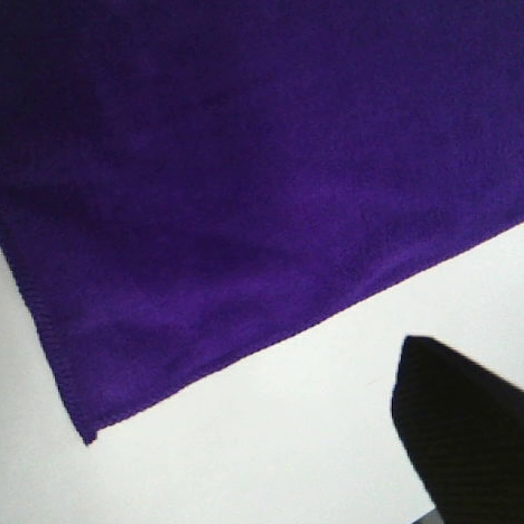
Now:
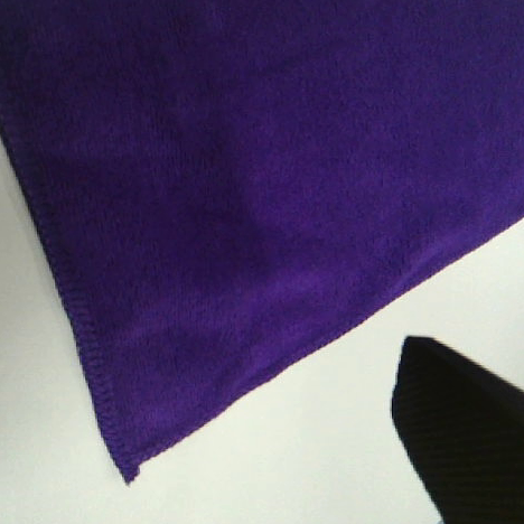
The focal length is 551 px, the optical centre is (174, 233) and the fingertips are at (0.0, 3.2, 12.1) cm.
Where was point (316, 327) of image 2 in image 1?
[268, 325]
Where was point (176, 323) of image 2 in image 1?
[125, 317]
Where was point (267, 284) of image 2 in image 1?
[212, 287]
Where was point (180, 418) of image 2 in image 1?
[133, 395]
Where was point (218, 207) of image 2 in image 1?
[161, 222]
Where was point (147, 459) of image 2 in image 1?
[103, 427]
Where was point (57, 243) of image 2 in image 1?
[13, 253]
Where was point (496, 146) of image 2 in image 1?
[474, 156]
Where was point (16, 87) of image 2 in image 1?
out of view
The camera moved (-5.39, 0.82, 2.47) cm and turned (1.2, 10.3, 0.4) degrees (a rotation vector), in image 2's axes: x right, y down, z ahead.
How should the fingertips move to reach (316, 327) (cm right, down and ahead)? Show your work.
In image 1: (268, 325)
Lens distortion: small
Corrected for the turn = (268, 325) rotated by (-1.2, -10.3, -0.4) degrees = (169, 335)
Disparity in x = 169 − 316 = -147 px
Pixels from centre = 169 − 174 = -5 px
Depth = (focal length × move right − pixels from centre × move ahead) ÷ disparity = (551 × (-5.39) − (-5) × 2.47) ÷ (-147) = (-2969.89 − (-12.35)) ÷ (-147) = -2957.54 ÷ (-147) = 20.1 cm
Right of the camera = (x − centre x) × depth ÷ focal length = (316 − 174) × 20.1 ÷ 551 = 5.2 cm
Down from the camera = (y − centre y) × depth ÷ focal length = (327 − 233) × 20.1 ÷ 551 = 3.4 cm
From the fingertips = (right, down, depth) − fingertips = (5.2, 3.4, 20.1) − (0.0, 3.2, 12.1) = (5.2, 0.2, 8.0) cm
Between the fingers? no
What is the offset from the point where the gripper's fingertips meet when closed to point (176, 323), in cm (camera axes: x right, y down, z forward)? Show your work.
In image 1: (125, 317)
Lens distortion: small
Corrected for the turn = (125, 317) rotated by (-1.2, -10.3, -0.4) degrees = (23, 333)
Disparity in x = 23 − 176 = -153 px
Pixels from centre = 23 − 174 = -151 px
Depth = (focal length × move right − pixels from centre × move ahead) ÷ disparity = (551 × (-5.39) − (-151) × 2.47) ÷ (-153) = (-2969.89 − (-372.97)) ÷ (-153) = -2596.92 ÷ (-153) = 17.0 cm
Right of the camera = (x − centre x) × depth ÷ focal length = (176 − 174) × 17.0 ÷ 551 = 0.1 cm
Down from the camera = (y − centre y) × depth ÷ focal length = (323 − 233) × 17.0 ÷ 551 = 2.8 cm
From the fingertips = (right, down, depth) − fingertips = (0.1, 2.8, 17.0) − (0.0, 3.2, 12.1) = (0.1, -0.4, 4.9) cm
Between the fingers? no
